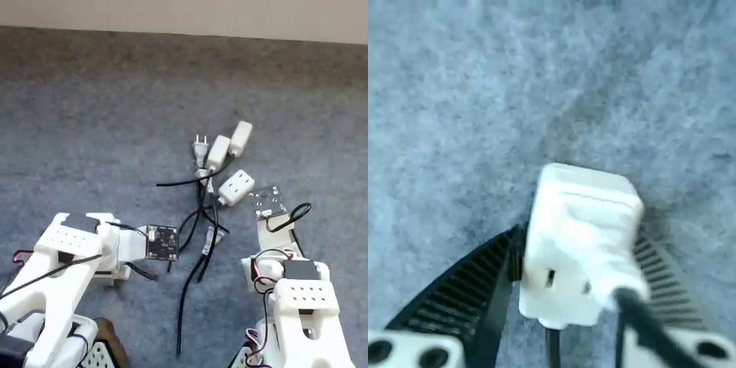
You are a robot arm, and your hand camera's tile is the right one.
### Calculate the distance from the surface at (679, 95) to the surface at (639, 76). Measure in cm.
1.2 cm

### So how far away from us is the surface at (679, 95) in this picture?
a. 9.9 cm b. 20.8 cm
a.

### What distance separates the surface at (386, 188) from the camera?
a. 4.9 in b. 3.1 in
a.

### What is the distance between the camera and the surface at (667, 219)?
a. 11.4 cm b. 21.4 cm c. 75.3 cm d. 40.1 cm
a.

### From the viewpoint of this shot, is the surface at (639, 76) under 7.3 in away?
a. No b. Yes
b.

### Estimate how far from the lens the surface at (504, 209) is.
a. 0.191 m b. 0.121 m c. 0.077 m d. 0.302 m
b.

